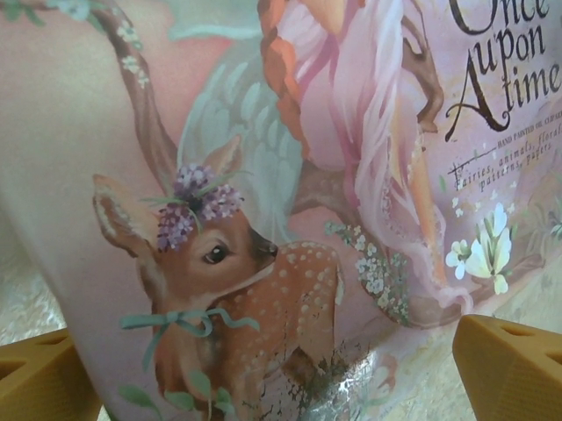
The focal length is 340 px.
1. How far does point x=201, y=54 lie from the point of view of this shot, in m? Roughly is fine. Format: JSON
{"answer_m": 0.07}
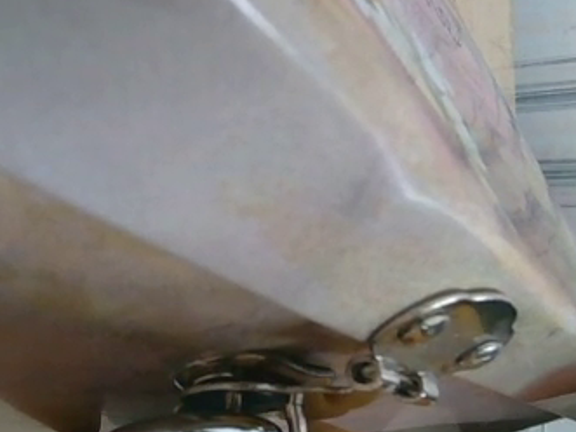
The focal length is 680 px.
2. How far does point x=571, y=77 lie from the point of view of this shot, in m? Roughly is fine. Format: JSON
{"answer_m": 0.68}
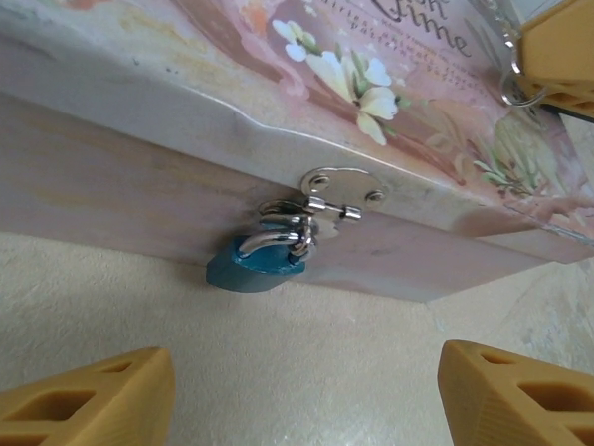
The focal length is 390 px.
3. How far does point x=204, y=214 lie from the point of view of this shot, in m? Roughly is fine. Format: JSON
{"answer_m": 0.11}
